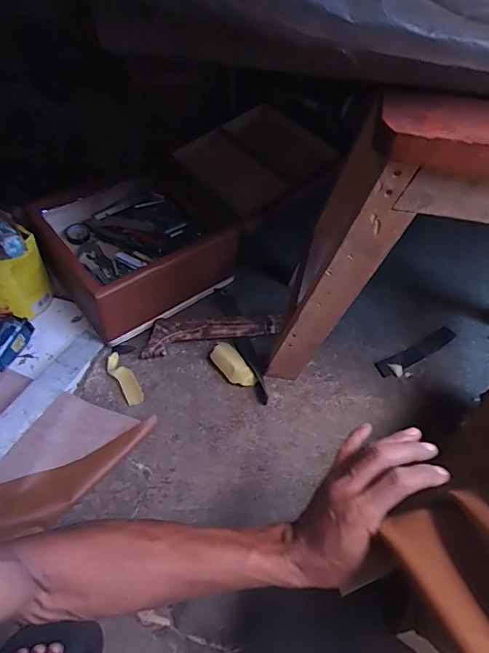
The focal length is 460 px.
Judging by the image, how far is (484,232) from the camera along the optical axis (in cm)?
90.4

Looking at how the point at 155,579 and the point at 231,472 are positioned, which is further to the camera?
the point at 231,472

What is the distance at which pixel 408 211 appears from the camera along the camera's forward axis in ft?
1.545

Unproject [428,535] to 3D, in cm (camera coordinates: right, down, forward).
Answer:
(14.5, 16.4, 35.9)

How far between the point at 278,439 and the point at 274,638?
26.1 centimetres

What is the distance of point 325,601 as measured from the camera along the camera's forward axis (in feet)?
1.920

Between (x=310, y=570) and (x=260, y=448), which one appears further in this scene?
(x=260, y=448)

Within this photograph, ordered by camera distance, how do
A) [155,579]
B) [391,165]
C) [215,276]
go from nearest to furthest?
[155,579]
[391,165]
[215,276]

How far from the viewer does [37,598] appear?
37.4cm

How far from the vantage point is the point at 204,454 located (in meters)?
0.708

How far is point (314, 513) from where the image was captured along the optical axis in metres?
0.414

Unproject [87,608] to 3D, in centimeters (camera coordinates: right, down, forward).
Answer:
(-13.1, 23.5, 38.1)

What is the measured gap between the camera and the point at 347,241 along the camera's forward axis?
1.697ft

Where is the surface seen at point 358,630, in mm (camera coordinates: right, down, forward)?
(142, 377, 568)

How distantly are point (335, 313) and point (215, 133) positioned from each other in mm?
515

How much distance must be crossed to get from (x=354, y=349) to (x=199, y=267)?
1.023ft

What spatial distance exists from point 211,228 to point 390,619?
66.5cm

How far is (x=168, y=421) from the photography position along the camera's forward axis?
28.87 inches

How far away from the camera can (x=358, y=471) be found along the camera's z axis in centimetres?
39.4

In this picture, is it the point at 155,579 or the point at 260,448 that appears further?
the point at 260,448

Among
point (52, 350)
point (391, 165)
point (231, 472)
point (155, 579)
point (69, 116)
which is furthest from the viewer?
point (69, 116)

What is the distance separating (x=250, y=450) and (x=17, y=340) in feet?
1.380

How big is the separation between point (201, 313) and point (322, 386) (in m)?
0.264
